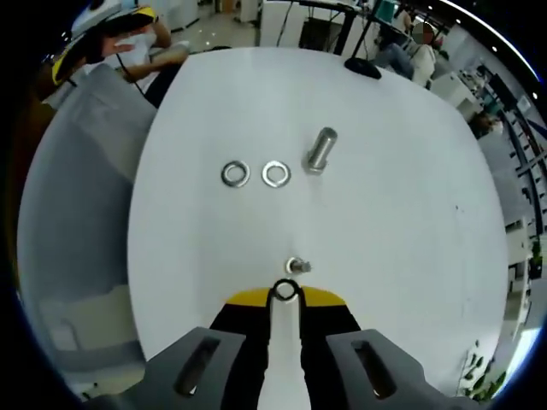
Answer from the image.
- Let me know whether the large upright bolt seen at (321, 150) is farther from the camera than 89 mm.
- yes
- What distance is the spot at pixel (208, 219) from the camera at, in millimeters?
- 196 mm
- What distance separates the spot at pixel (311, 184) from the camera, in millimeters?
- 222 mm
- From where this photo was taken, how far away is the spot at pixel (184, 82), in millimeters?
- 271 mm
